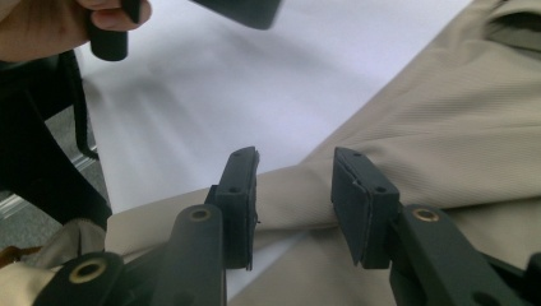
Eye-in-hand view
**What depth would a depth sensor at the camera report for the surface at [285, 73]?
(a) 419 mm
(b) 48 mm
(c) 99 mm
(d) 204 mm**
(d)

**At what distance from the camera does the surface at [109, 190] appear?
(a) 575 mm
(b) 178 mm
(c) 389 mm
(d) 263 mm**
(b)

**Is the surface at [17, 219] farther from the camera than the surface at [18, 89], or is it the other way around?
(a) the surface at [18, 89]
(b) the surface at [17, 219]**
(b)

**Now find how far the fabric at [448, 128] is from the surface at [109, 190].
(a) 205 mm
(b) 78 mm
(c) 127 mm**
(a)

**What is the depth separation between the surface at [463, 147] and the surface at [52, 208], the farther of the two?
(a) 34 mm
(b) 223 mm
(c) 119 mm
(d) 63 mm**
(b)

